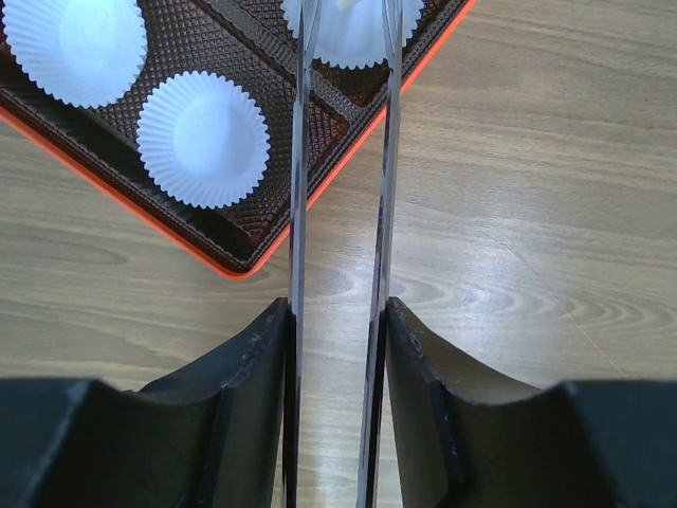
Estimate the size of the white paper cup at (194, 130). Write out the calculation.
Actual span ≈ 7.1 cm
Opposite edges: (154, 90), (252, 189)
Span in pixels = √((252 - 154)² + (189 - 90)²) = 139 px
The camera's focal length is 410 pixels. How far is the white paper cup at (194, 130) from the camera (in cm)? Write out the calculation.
Distance from the camera = focal length × actual span / span in pixels = 410 × 7.1 / 139 = 20.9 cm
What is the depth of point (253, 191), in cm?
22.9
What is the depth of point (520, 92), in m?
0.249
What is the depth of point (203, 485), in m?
0.062
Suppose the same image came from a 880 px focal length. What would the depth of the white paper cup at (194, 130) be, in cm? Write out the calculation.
Distance from the camera = focal length × actual span / span in pixels = 880 × 7.1 / 139 = 44.9 cm
